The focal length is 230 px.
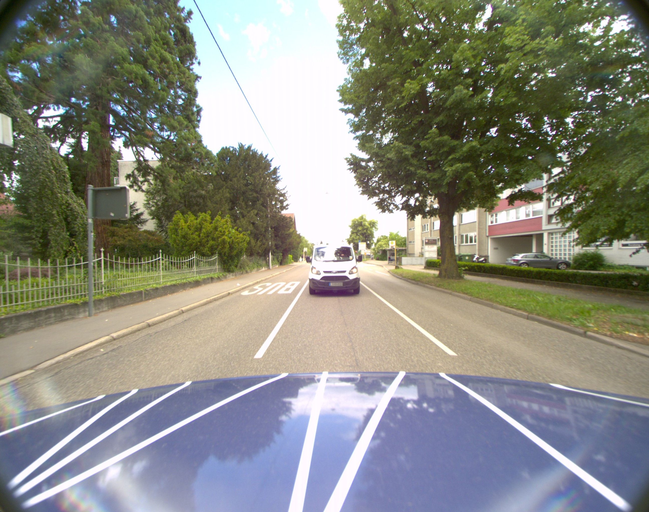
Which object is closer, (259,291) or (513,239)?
(259,291)

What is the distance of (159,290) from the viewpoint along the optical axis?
325 inches

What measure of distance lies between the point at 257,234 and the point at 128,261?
28.5 feet

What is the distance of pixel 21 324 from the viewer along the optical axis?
178 inches

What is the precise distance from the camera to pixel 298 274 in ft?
64.4

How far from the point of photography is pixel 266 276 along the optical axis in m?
17.3

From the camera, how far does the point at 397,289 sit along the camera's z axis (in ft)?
35.2

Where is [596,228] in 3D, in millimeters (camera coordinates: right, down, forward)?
(7990, -876, 6737)

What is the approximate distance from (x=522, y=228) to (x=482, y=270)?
16385mm

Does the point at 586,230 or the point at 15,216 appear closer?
the point at 586,230

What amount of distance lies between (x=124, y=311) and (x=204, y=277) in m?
4.89

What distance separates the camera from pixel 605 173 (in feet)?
22.7

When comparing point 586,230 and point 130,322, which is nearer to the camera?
point 130,322

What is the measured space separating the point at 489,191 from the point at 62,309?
15606 mm

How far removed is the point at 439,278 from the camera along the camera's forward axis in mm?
11437

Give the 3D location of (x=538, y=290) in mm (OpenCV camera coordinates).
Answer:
(9067, 1342, 9690)

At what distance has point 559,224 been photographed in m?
9.79

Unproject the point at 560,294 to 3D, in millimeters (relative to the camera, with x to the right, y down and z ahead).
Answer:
(8874, 1358, 8607)

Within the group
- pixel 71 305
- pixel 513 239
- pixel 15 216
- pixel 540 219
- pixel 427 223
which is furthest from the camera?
pixel 427 223

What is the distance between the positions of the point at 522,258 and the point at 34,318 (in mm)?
27369

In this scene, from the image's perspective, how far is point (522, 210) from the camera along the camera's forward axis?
25.6 metres

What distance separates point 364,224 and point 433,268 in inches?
2010

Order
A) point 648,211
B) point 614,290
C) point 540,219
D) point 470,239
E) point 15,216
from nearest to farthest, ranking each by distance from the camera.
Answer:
1. point 648,211
2. point 614,290
3. point 15,216
4. point 540,219
5. point 470,239
